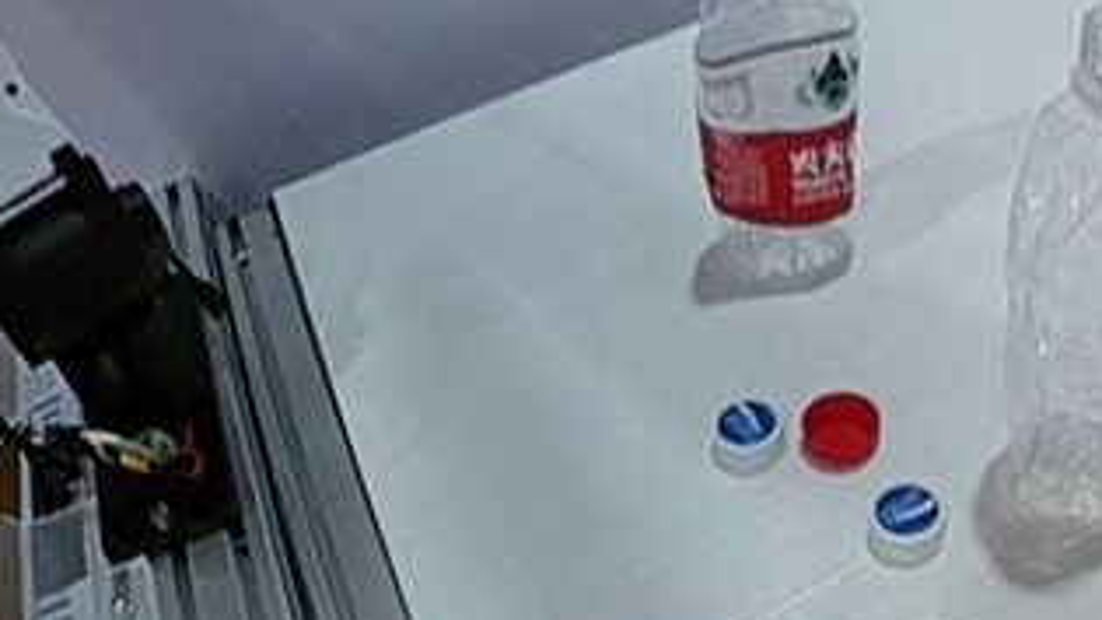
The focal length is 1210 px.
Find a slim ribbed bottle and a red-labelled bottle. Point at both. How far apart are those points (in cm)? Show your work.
Slim ribbed bottle: at (1100, 278), depth ≈ 36.7 cm
Red-labelled bottle: at (774, 85), depth ≈ 51.4 cm
Difference across the image ≈ 11.9 cm
Depth difference = 51.4 − 36.7 = 14.7 cm
Total distance = √(difference across the image² + depth difference²) = √(11.9² + 14.7²) = 18.9 cm
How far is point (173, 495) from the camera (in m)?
0.538
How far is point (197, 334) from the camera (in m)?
0.588
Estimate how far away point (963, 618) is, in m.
0.410
